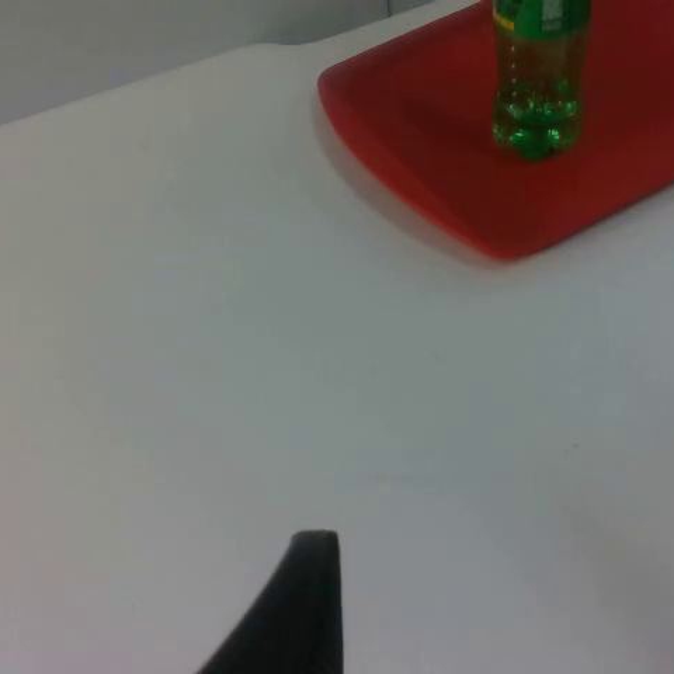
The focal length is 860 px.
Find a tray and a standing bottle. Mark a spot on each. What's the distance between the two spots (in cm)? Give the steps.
Tray: at (427, 155), depth ~ 61.6 cm
Standing bottle: at (539, 86), depth ~ 56.3 cm
Offset across the image ~ 7.6 cm
Depth offset = 61.6 - 56.3 = 5.3 cm
Total distance = sqrt(offset across the image**2 + depth offset**2) = sqrt(7.6**2 + 5.3**2) = 9.3 cm
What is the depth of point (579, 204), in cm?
57.0
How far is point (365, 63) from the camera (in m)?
0.688
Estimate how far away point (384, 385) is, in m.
0.498
